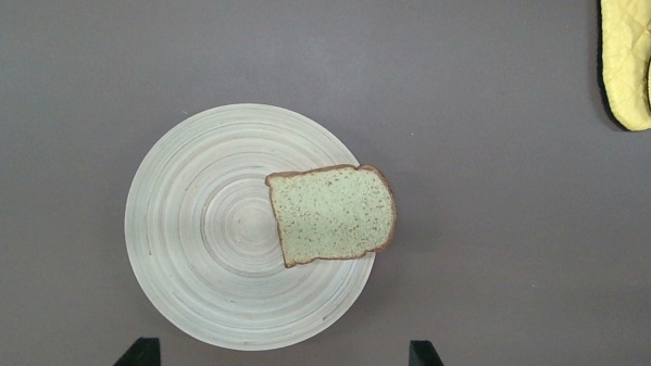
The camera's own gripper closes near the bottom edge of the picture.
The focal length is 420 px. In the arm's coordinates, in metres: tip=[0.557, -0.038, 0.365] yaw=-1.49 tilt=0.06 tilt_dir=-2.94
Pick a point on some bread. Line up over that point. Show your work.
Bread: at (335, 212)
Spot straight below the gripper: (302, 201)
Error right in the picture: about 0.037 m
Error up in the picture: about -0.012 m
Picture right, in the arm's axes = (cos(yaw), sin(yaw)) = (cos(-1.49), sin(-1.49)) = (0.081, -0.997)
Picture up, in the arm's axes = (-sin(yaw), cos(yaw)) = (0.997, 0.081)
Move = error right * picture right + error up * picture up = 0.037 * (0.081, -0.997) + (-0.012) * (0.997, 0.081) = (-0.009, -0.038) m
Target = tip + move = (0.557, -0.038) + (-0.009, -0.038) = (0.548, -0.076) m
Length of the move = sqrt((-0.009)^2 + (-0.038)^2) = 0.039 m
Already lined up (within 0.02 m)? 0.039 >= 0.02, so no
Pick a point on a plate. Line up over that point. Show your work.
Plate: at (199, 223)
Spot straight below the gripper: (302, 201)
Error right in the picture: about -0.129 m
Error up in the picture: about -0.031 m
Picture right, in the arm's axes = (cos(yaw), sin(yaw)) = (cos(-1.49), sin(-1.49)) = (0.081, -0.997)
Picture up, in the arm's axes = (-sin(yaw), cos(yaw)) = (0.997, 0.081)
Move = error right * picture right + error up * picture up = -0.129 * (0.081, -0.997) + (-0.031) * (0.997, 0.081) = (-0.041, 0.126) m
Target = tip + move = (0.557, -0.038) + (-0.041, 0.126) = (0.516, 0.088) m
Length of the move = sqrt((-0.041)^2 + 0.126^2) = 0.133 m
Already lined up (within 0.02 m)? 0.133 >= 0.02, so no
